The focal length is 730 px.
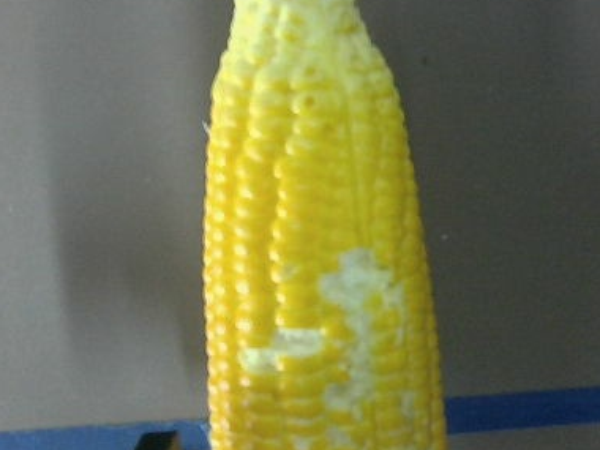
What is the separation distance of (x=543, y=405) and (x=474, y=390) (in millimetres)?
19

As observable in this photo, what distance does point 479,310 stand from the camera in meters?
0.185

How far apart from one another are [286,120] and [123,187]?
0.200 ft

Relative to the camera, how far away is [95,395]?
193mm

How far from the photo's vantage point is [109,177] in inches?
7.10

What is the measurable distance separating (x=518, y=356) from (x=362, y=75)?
0.090 m

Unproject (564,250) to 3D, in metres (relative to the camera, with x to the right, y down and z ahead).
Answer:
(0.066, 0.006, 0.181)

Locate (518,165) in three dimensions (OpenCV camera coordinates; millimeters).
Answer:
(54, -15, 177)

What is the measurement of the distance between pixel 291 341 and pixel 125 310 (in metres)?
0.065

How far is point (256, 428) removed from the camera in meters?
0.143

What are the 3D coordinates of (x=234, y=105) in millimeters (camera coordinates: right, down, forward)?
(-13, -23, 141)

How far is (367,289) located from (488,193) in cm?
5.7

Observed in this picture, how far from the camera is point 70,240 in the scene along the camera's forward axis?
18.4 cm

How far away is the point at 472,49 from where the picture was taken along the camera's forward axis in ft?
0.561

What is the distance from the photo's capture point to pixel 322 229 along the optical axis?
0.136 m

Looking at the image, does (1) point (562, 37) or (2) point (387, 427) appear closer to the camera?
(2) point (387, 427)

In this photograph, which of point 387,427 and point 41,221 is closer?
point 387,427

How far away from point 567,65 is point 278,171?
82mm

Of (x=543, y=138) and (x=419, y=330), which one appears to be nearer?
(x=419, y=330)

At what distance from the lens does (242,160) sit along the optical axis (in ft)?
0.457

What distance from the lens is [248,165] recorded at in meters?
0.139
